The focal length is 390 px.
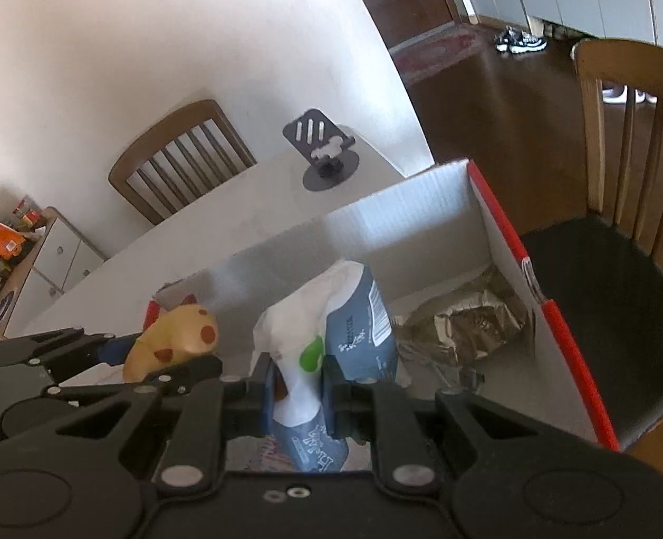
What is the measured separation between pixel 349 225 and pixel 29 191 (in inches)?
54.02

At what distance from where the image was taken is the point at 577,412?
0.146m

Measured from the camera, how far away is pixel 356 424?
0.095m

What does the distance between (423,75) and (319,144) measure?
2023 millimetres

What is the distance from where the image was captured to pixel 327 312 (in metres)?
0.133

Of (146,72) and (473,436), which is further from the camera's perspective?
(146,72)

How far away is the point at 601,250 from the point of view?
1.853ft

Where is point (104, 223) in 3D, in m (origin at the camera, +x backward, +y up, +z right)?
(-1.265, 0.173, -0.827)

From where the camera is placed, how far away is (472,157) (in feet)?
4.976

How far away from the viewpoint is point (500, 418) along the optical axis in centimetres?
7.6

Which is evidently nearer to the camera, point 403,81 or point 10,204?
point 10,204

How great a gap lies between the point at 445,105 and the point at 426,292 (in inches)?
71.25

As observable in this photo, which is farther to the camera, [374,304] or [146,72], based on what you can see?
[146,72]

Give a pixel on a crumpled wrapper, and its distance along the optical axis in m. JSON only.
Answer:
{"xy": [465, 323], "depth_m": 0.237}

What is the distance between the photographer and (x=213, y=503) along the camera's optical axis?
0.049m

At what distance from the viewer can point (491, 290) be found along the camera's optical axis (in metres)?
0.249

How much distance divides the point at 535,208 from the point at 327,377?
4.419ft

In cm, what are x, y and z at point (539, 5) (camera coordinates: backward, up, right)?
(-158.5, 145.2, 119.1)
